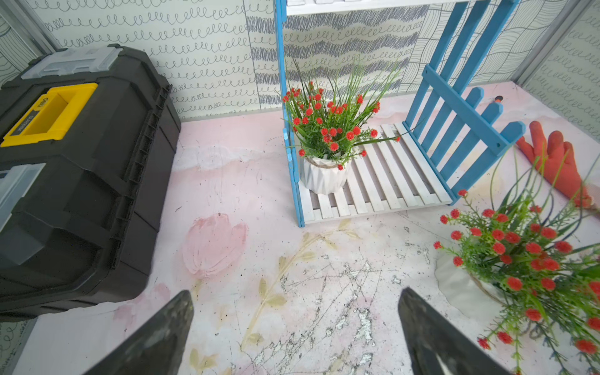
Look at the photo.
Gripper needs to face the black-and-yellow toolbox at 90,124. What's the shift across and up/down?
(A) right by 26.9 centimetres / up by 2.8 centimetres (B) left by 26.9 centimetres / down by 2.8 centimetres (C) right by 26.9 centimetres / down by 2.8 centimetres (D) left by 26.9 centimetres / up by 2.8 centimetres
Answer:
D
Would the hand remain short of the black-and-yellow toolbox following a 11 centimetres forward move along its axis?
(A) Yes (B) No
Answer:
A
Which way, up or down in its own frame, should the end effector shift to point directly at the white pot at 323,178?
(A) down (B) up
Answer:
A
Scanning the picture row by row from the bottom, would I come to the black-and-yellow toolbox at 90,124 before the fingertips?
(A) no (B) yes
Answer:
A
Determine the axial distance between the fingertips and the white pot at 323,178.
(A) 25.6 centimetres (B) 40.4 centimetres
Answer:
A
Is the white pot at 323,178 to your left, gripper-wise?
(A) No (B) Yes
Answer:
A
